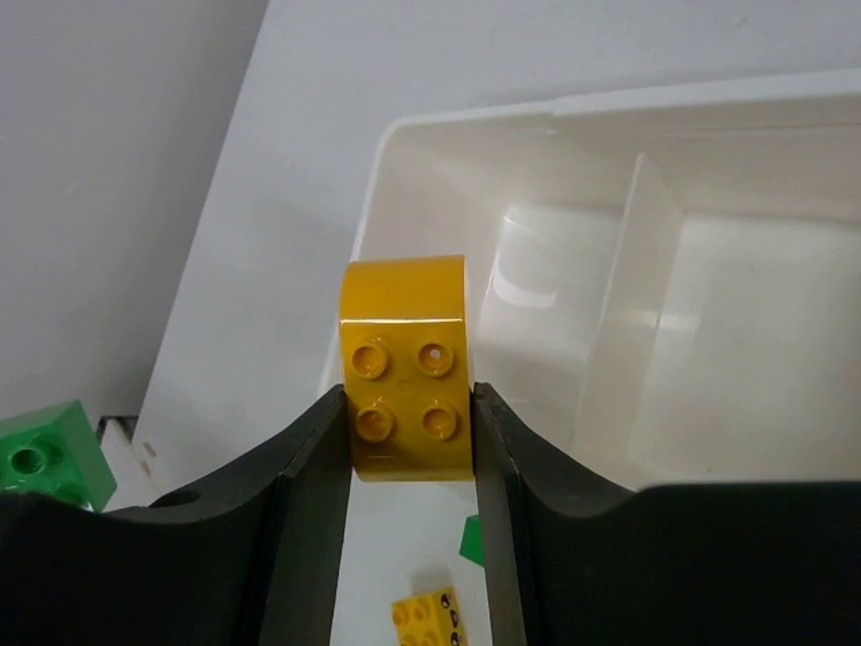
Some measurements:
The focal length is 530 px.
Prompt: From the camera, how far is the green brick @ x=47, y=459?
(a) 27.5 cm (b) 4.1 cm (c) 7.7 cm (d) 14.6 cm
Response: (d) 14.6 cm

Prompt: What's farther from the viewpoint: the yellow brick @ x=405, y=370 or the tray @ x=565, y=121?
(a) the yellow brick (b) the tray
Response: (b) the tray

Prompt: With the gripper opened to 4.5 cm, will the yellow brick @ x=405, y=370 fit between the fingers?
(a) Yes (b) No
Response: (a) Yes

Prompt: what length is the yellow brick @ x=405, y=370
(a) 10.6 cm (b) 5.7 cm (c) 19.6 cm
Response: (b) 5.7 cm

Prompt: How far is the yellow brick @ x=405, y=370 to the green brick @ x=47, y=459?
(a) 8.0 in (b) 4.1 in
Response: (b) 4.1 in

